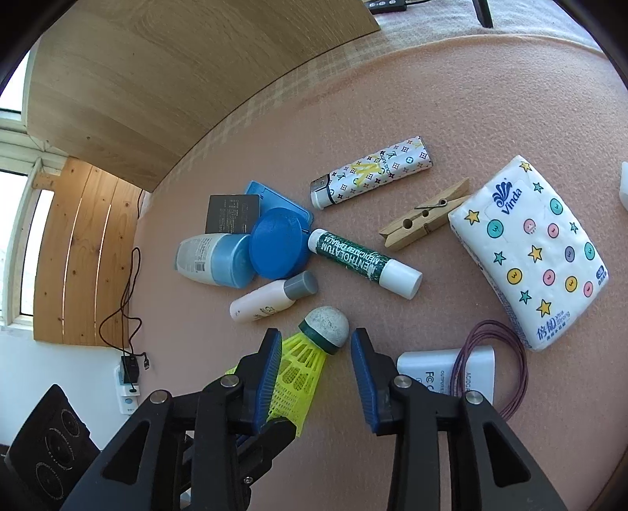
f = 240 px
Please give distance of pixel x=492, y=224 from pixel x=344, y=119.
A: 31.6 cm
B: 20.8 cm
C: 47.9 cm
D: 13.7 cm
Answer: D
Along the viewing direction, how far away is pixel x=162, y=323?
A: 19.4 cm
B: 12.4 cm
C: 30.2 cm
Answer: C
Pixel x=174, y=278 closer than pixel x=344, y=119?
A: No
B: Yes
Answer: A
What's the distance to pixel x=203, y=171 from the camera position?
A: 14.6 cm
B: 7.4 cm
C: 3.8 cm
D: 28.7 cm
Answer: D
